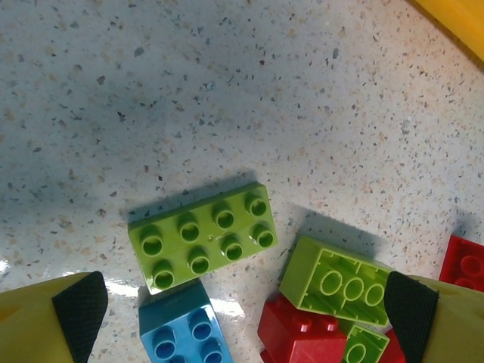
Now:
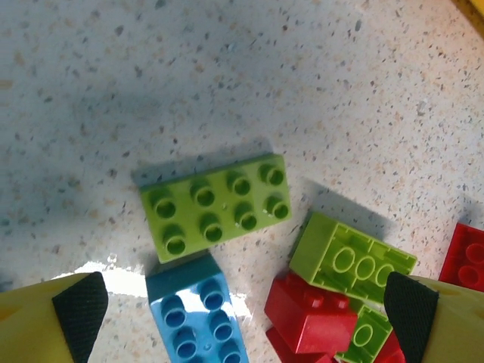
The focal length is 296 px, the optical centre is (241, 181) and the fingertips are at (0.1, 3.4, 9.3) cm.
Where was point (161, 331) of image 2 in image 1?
[152, 361]
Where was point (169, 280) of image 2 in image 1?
[160, 310]
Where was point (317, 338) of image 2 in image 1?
[306, 361]
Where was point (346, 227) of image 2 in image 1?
[331, 251]
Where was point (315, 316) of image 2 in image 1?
[303, 341]
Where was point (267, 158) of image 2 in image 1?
[250, 188]
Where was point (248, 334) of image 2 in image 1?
[242, 356]
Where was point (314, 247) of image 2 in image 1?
[301, 272]
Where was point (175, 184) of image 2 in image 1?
[162, 219]
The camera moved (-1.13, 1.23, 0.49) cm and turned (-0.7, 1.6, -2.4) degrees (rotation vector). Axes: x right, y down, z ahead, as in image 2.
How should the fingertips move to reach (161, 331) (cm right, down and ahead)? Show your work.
Same point in image 1: (152, 361)
Lens distortion: small
Without the rotation = (152, 361) rotated by (0.7, -1.6, 2.4) degrees = (136, 354)
Parallax in x = 136 - 161 = -25 px
Pixels from centre = 136 - 241 = -105 px
Depth = (focal length * move right - pixels from centre * move ahead) / parallax = (296 * (-1.13) - (-105) * 0.49) / (-25) = (-334.48 - (-51.45)) / (-25) = -283.03 / (-25) = 11.3 cm
Right of the camera = (x - centre x) * depth / focal length = (161 - 241) * 11.3 / 296 = -3.1 cm
Down from the camera = (y - centre y) * depth / focal length = (331 - 181) * 11.3 / 296 = 5.7 cm
From the fingertips = (right, down, depth) - fingertips = (-3.1, 5.7, 11.3) - (0.1, 3.4, 9.3) = (-3.2, 2.3, 2.0) cm
Between the fingers? no
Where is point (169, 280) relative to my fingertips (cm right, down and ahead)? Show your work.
Same point in image 1: (160, 310)
Lens distortion: small
Without the rotation = (160, 310) rotated by (0.7, -1.6, 2.4) degrees = (146, 303)
Parallax in x = 146 - 169 = -23 px
Pixels from centre = 146 - 241 = -95 px
Depth = (focal length * move right - pixels from centre * move ahead) / parallax = (296 * (-1.13) - (-95) * 0.49) / (-23) = (-334.48 - (-46.55)) / (-23) = -287.93 / (-23) = 12.5 cm
Right of the camera = (x - centre x) * depth / focal length = (169 - 241) * 12.5 / 296 = -3.0 cm
Down from the camera = (y - centre y) * depth / focal length = (280 - 181) * 12.5 / 296 = 4.2 cm
From the fingertips = (right, down, depth) - fingertips = (-3.0, 4.2, 12.5) - (0.1, 3.4, 9.3) = (-3.1, 0.8, 3.2) cm
Between the fingers? no
